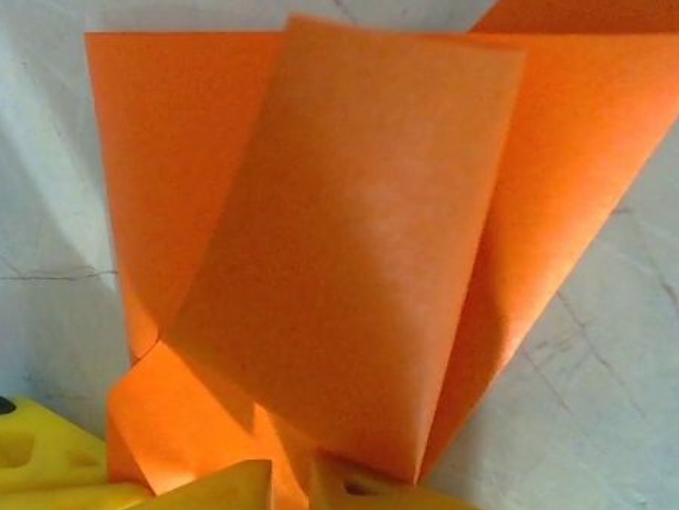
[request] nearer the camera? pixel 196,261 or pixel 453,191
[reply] Pixel 453,191.
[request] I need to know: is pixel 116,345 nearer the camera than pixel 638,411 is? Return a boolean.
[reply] False
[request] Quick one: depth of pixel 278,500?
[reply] Approx. 9.5 centimeters.
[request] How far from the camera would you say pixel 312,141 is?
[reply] Approx. 6.8 centimeters.
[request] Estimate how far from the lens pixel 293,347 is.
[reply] Approx. 8.0 centimeters.
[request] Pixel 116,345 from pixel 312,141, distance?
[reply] Approx. 6.3 centimeters.
